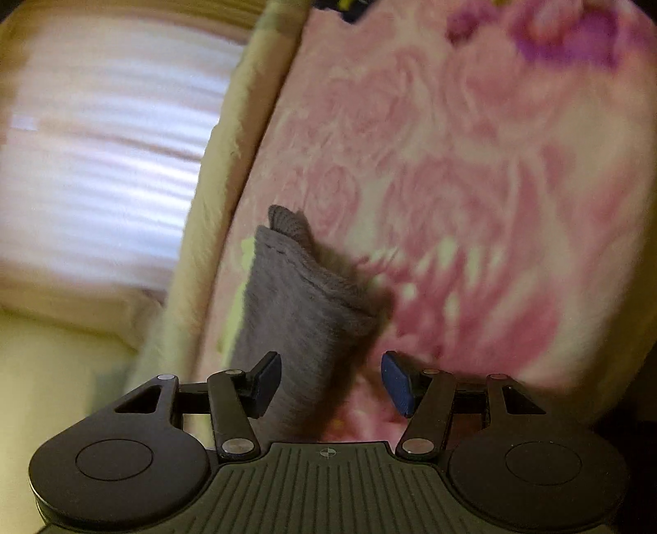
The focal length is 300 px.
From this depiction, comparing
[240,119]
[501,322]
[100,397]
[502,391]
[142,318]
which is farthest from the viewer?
[142,318]

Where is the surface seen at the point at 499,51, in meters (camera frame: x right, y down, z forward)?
(0.105, -0.136, 0.120)

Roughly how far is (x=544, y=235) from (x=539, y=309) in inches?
1.20

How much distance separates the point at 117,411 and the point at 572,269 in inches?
6.13

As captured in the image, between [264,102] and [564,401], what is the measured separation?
2.245 ft

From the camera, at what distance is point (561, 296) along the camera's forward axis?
90 mm

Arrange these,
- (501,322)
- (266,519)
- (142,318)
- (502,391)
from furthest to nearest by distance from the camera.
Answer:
(142,318) > (501,322) > (502,391) > (266,519)

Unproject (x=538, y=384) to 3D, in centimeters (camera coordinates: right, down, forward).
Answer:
(8.2, 4.1, 9.0)

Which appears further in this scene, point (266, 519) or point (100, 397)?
point (100, 397)

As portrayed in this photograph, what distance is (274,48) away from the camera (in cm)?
50.3

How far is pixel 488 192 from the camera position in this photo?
0.128 metres

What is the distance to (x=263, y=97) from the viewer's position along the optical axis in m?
0.563

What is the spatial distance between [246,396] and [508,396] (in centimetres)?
8.0

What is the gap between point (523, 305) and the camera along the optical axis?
0.104 meters

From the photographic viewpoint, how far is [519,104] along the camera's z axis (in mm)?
111

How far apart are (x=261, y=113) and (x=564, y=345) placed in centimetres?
66.9

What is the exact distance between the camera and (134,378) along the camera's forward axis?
111.8 centimetres

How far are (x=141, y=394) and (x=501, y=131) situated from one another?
186mm

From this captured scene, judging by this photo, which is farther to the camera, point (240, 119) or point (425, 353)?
point (240, 119)

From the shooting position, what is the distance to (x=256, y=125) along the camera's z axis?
599 millimetres

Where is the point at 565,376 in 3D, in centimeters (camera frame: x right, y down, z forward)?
(8.9, 3.6, 8.1)

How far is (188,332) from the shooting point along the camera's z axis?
833 millimetres

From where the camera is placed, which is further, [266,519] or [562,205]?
[562,205]
